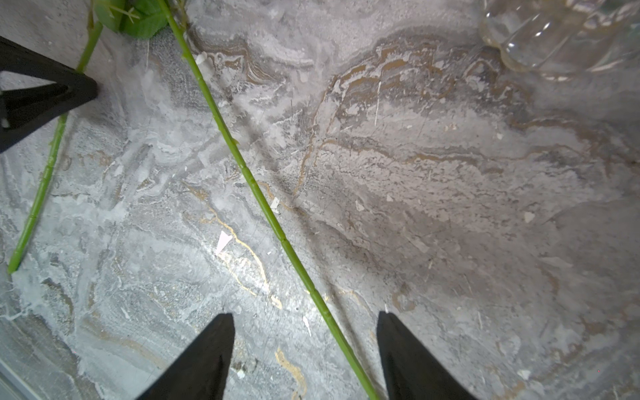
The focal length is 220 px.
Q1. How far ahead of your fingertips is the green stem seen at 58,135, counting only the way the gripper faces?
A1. approximately 136 mm

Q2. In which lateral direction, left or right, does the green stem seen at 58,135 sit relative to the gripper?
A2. left

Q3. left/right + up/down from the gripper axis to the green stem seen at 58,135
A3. left: 223 mm, up: 45 mm

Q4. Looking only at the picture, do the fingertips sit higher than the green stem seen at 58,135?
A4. no

